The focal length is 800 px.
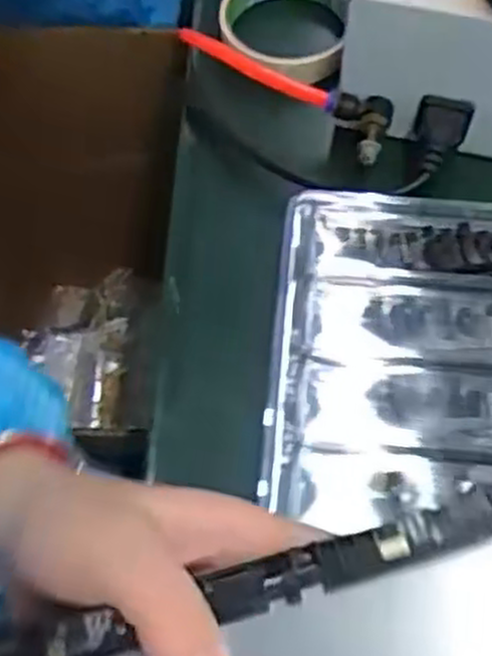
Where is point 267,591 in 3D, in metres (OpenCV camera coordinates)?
(0.006, 0.070, 0.225)

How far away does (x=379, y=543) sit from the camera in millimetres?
222

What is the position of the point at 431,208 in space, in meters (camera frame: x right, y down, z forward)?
(0.097, -0.063, 0.413)

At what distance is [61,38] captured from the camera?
2.630ft

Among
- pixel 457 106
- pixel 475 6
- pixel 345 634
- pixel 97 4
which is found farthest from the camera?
pixel 97 4

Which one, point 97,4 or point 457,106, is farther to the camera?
point 97,4

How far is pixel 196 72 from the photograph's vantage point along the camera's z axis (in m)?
0.497

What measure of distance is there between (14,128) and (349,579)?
806mm

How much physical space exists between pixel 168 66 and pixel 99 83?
0.297ft

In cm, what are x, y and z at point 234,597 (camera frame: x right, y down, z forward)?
(-0.3, 7.2, 22.7)

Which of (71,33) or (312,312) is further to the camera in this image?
(71,33)

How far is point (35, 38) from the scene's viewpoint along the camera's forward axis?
2.667ft

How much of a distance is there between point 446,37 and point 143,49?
1.532ft

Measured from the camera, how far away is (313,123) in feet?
1.563

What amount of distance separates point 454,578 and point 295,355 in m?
0.174

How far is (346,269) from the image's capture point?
40.3 centimetres

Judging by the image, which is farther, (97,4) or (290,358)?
(97,4)

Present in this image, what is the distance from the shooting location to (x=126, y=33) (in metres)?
0.774

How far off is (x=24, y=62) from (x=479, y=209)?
0.607 m

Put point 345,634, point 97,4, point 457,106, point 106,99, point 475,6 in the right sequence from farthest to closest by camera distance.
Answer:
1. point 106,99
2. point 97,4
3. point 457,106
4. point 475,6
5. point 345,634

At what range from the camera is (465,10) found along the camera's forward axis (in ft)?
1.229

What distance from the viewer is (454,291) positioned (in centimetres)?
39.5

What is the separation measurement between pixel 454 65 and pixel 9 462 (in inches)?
11.49
